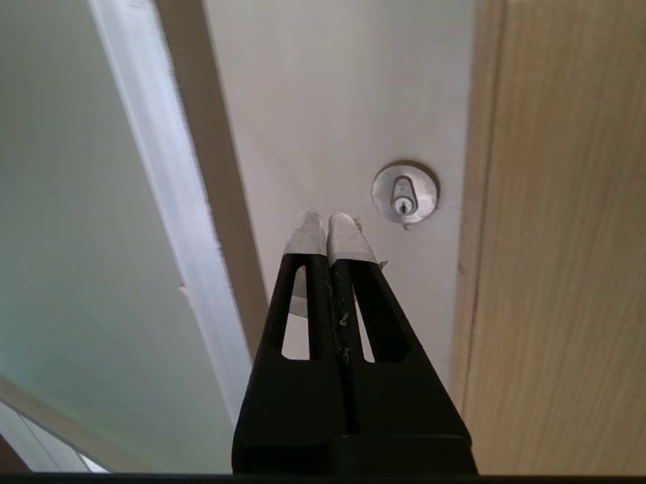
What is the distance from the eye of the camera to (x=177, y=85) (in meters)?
0.132

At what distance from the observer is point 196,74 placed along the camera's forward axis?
138mm

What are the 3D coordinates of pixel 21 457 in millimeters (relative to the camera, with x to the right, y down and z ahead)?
(-509, 364, 686)

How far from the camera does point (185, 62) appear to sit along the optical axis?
13.3 centimetres

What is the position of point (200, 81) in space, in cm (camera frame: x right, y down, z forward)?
(-4.0, -5.3, 14.0)

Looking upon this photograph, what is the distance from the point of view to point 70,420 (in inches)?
18.25

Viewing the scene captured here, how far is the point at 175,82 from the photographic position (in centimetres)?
13.2

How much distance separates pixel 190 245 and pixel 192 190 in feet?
0.091

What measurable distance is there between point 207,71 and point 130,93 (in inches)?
1.05

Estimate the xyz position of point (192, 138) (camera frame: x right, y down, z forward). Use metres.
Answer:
(-0.044, -0.035, 0.142)

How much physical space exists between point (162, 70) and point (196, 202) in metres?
0.047

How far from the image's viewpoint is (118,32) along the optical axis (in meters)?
0.128

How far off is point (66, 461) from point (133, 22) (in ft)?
2.730

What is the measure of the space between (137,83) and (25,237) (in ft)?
0.686

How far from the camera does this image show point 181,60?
0.432 ft

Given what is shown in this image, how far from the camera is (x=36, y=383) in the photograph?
1.481 feet

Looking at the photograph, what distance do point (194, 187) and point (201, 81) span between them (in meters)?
0.036

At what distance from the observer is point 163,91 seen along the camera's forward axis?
0.134 m
